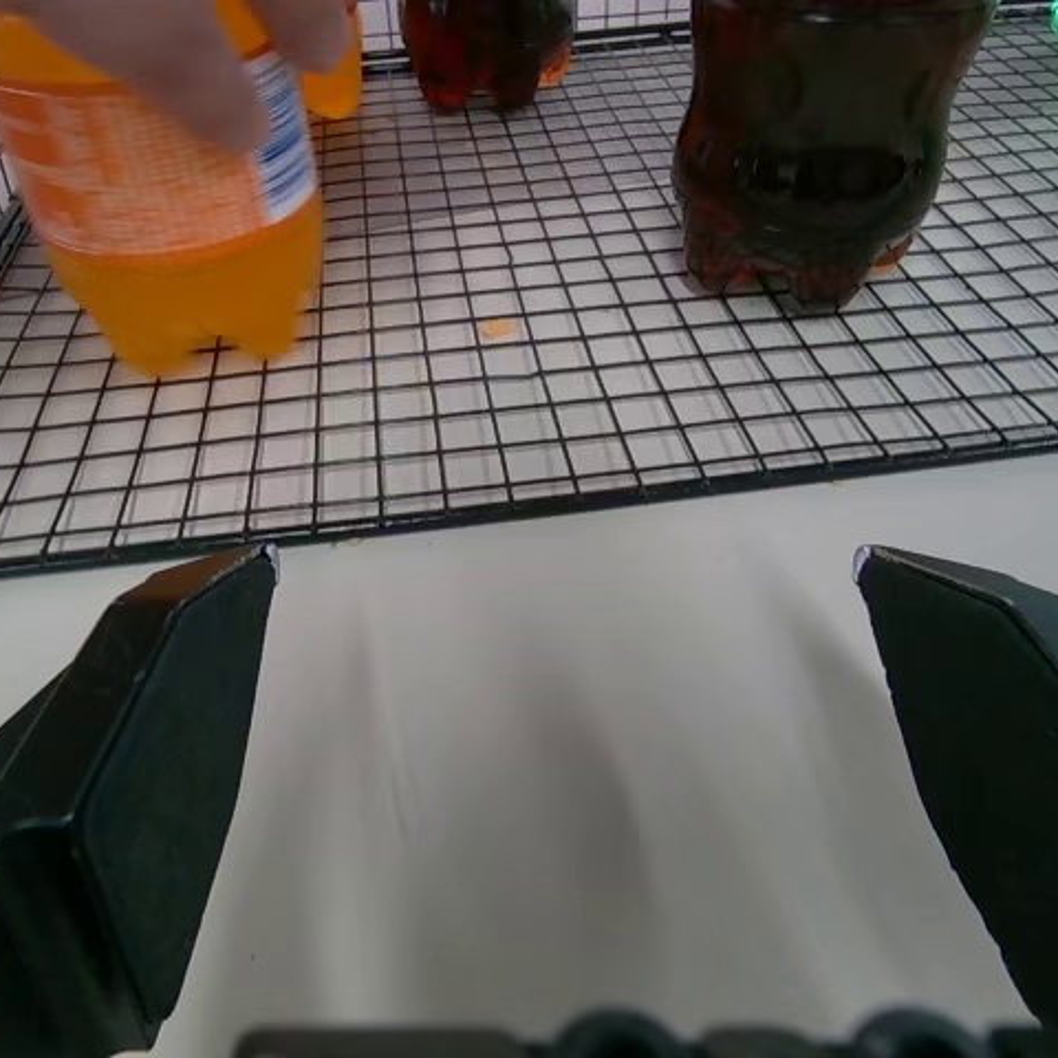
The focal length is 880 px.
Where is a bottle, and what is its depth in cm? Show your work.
Location: (814, 133)
Edge pixels: (682, 126), (945, 158)
Size in the image = sqrt((945 - 682)**2 + (158 - 126)**2) = 265 px
Physical size ~ 5.9 cm
Depth = focal length * physical size / size in the image = 880 * 5.9 / 265 = 19.6 cm
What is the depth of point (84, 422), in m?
0.203
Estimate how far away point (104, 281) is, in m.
0.184
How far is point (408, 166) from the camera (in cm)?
29.4
